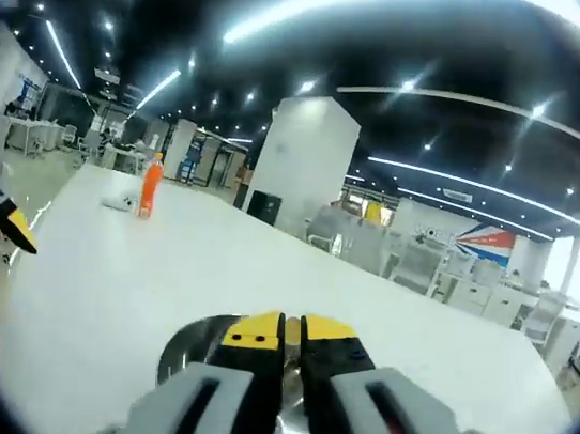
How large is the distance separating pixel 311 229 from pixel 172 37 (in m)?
3.821

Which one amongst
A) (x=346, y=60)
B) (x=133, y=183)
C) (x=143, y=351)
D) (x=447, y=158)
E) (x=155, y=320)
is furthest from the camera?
(x=447, y=158)

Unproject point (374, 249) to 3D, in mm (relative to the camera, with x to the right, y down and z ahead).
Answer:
(838, 333, 2135)

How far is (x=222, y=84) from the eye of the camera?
12.842 feet

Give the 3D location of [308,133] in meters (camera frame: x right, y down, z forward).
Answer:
(0.273, -1.229, 3.139)

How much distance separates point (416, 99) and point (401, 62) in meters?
0.782

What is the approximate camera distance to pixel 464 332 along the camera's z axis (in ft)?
1.622

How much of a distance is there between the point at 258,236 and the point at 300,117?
278.4cm

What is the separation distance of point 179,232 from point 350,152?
3.620 metres

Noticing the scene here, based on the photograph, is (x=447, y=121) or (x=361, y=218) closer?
(x=361, y=218)

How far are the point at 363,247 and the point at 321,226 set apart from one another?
22.25 inches

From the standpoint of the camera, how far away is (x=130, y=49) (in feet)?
9.160

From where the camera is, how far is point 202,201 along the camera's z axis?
1.508 meters

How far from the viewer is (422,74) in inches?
78.78

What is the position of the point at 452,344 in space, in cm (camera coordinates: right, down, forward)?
(43.5, 35.6, 41.9)

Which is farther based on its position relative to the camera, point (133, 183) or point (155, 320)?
point (133, 183)

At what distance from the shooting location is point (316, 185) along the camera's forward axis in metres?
3.304

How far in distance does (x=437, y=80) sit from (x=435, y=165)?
2.696m

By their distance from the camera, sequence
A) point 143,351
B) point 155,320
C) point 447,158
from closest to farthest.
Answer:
point 143,351
point 155,320
point 447,158

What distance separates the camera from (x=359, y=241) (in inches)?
88.19

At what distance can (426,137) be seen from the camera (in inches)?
132.55

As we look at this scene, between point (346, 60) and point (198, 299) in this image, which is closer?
point (198, 299)

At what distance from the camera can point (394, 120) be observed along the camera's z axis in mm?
3348
